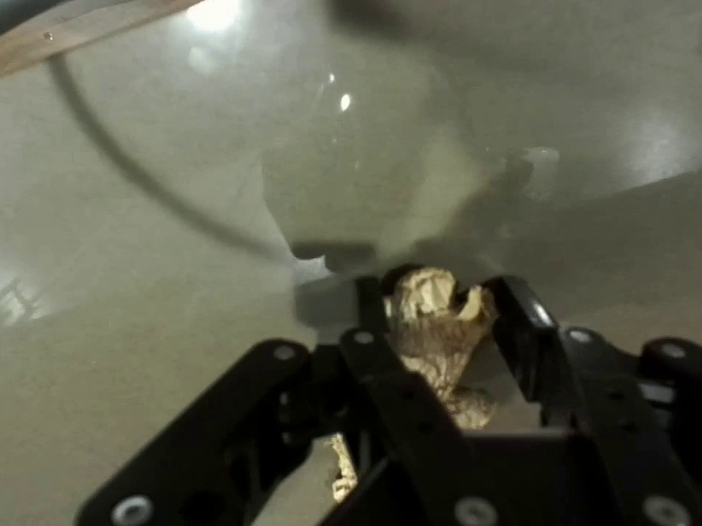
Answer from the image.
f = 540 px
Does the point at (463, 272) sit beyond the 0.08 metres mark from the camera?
yes
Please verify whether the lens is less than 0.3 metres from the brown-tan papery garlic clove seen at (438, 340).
yes
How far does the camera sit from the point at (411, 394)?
0.098 metres
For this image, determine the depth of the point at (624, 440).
0.086 metres
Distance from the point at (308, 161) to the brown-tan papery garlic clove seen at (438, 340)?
0.066 metres
